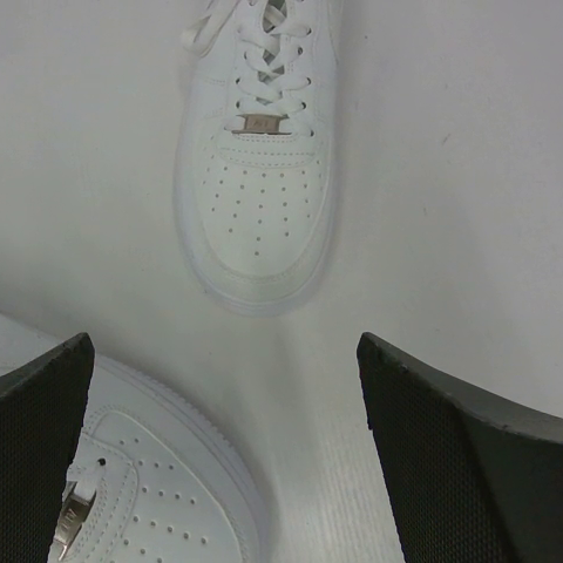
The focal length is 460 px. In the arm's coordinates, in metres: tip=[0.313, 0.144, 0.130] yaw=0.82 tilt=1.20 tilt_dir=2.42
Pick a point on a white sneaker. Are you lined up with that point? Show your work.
White sneaker: at (173, 497)
Spot straight below the gripper: (238, 388)
Gap right in the picture ≈ -0.027 m
Gap up in the picture ≈ -0.052 m
Picture right, in the arm's axes = (cos(yaw), sin(yaw)) = (cos(0.82), sin(0.82)) = (0.682, 0.731)
Picture up, in the arm's axes = (-sin(yaw), cos(yaw)) = (-0.731, 0.682)
Move = gap right × picture right + gap up × picture up = -0.027 × (0.682, 0.731) + (-0.052) × (-0.731, 0.682) = (0.020, -0.055) m
Goal = tip + move = (0.313, 0.144) + (0.020, -0.055) = (0.333, 0.089) m
Distance to move = √(0.020² + (-0.055)²) = 0.059 m
Lined up (within 0.02 m)? 0.059 ≥ 0.02, so no
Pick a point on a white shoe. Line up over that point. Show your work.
White shoe: at (252, 182)
Spot straight below the gripper: (238, 388)
Gap right in the picture ≈ 0.012 m
Gap up in the picture ≈ 0.094 m
Picture right, in the arm's axes = (cos(yaw), sin(yaw)) = (cos(0.82), sin(0.82)) = (0.682, 0.731)
Picture up, in the arm's axes = (-sin(yaw), cos(yaw)) = (-0.731, 0.682)
Move = gap right × picture right + gap up × picture up = 0.012 × (0.682, 0.731) + 0.094 × (-0.731, 0.682) = (-0.061, 0.073) m
Goal = tip + move = (0.313, 0.144) + (-0.061, 0.073) = (0.252, 0.217) m
Distance to move = √((-0.061)² + 0.073²) = 0.095 m
Lined up before the move (within 0.02 m)? 0.095 ≥ 0.02, so no
